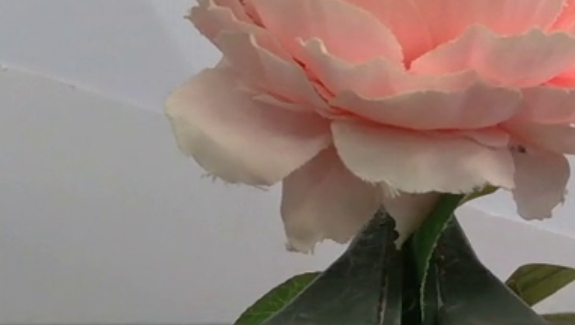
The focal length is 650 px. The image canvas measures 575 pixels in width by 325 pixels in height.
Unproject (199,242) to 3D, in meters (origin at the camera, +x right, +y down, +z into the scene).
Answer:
(-0.086, 0.083, 0.711)

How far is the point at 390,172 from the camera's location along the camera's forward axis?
8.9 centimetres

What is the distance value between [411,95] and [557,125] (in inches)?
0.94

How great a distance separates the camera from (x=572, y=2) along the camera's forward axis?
9.1 centimetres

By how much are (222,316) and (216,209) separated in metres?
0.109

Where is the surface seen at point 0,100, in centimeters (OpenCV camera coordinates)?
(-31.5, -7.1, 81.6)

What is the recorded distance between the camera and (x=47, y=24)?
807 millimetres

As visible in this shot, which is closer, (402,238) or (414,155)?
(414,155)

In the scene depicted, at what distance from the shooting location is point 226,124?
99 mm

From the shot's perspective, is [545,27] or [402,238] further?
[402,238]

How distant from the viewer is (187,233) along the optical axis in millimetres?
717

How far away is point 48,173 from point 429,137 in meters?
0.745

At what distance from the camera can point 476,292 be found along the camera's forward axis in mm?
90

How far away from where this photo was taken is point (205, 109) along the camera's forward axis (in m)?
0.101

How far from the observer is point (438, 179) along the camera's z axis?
0.088 metres

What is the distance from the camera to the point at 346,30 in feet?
0.297

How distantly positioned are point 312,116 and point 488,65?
0.027m

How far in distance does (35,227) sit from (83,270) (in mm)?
76

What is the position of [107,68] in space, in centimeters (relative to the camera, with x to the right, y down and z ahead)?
(-19.2, -10.4, 77.2)
